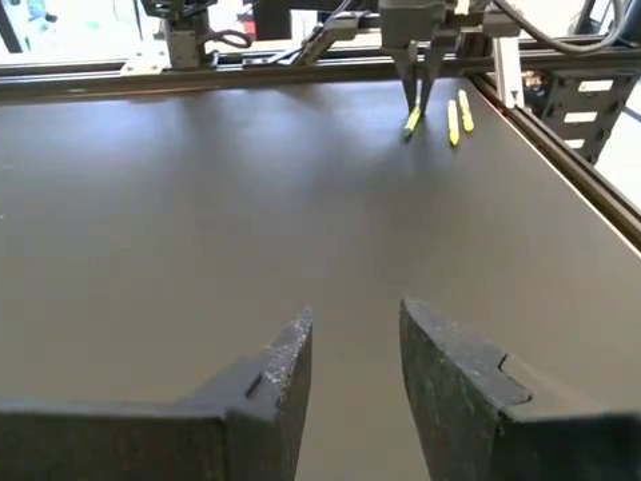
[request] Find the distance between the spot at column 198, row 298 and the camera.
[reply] About 274 millimeters.
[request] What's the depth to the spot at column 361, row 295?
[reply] About 278 millimeters.
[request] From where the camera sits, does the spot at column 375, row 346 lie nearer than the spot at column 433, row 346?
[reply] No.
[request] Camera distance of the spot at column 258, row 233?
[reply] About 322 millimeters.
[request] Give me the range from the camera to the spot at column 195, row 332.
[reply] About 254 millimeters.
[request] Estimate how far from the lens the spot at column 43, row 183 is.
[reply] About 368 millimeters.
